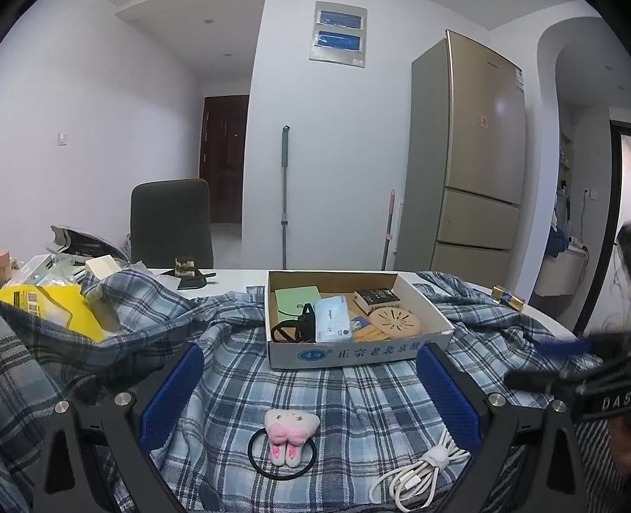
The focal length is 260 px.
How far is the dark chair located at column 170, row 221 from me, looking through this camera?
94.5 cm
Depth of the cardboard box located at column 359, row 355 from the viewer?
27.2 cm
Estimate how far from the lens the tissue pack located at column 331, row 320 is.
29.4 cm
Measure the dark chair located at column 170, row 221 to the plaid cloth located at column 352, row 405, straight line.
101.2 cm
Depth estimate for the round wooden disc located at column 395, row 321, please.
35.3 cm
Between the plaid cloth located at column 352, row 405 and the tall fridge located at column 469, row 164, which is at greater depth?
The tall fridge
